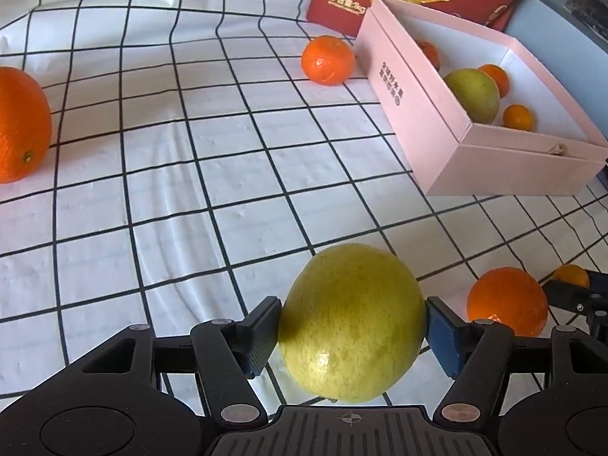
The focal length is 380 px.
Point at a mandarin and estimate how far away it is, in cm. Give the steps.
Location: (328, 60)
Edges: (300, 60), (356, 60)
Span in pixels = 356 - 300 = 56 px
True span: about 4.6 cm
Depth = focal length * true span / span in pixels = 380 * 4.6 / 56 = 31.2 cm
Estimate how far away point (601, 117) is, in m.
0.369
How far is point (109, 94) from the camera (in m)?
0.231
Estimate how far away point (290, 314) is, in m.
0.128
